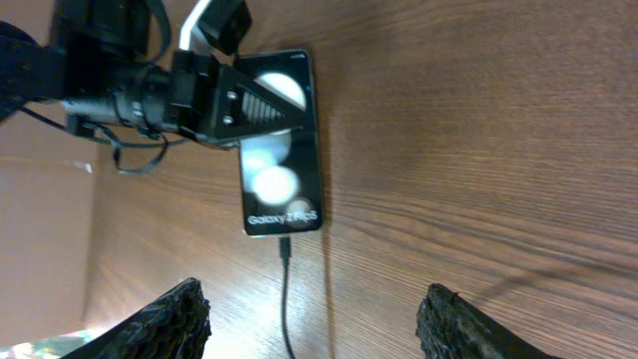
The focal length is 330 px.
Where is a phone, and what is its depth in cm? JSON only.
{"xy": [282, 189], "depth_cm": 28.8}
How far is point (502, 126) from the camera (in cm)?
20.0
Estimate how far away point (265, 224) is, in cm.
28.7
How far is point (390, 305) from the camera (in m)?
0.242
